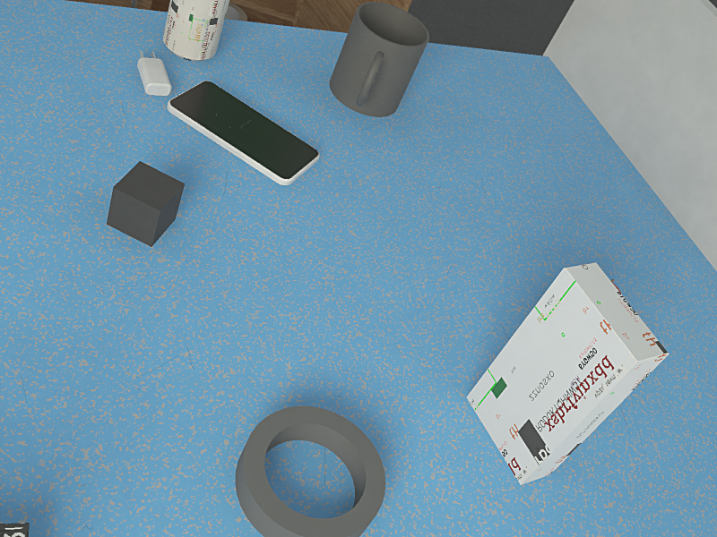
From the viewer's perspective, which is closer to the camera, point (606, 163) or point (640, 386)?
point (640, 386)

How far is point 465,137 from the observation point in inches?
39.78

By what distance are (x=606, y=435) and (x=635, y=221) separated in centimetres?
35.8

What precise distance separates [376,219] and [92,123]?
0.293 meters

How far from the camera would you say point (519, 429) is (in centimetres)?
66.6

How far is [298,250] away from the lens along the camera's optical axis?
773mm

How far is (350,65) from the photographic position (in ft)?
3.079

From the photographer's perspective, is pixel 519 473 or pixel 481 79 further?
pixel 481 79

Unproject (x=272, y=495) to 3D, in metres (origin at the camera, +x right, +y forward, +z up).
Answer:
(-0.059, 0.564, -0.155)

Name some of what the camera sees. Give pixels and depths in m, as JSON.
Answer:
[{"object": "box", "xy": [564, 371], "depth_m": 0.617}]

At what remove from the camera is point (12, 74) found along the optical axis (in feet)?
2.637

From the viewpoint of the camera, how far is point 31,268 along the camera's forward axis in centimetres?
65.4

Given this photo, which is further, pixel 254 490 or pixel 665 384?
pixel 665 384

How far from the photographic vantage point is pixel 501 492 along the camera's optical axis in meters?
0.662

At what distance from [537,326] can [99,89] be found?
501 mm

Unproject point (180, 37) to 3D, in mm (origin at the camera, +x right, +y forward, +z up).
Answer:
(-193, 896, 252)

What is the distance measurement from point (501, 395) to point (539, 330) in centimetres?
7.6

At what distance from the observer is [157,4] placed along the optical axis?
5.923 feet
